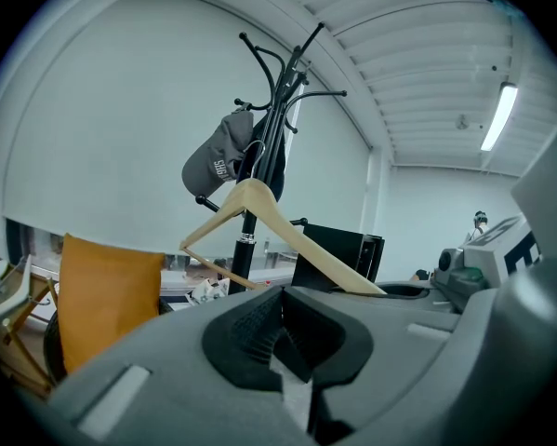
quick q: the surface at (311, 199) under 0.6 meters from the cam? no
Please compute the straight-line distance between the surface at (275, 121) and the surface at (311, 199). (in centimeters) 93 centimeters
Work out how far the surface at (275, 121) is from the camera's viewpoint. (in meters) 0.34 meters
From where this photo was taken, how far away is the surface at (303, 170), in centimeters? 109 centimeters
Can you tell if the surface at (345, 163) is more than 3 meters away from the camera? no
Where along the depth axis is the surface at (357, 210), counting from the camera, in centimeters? 192 centimeters
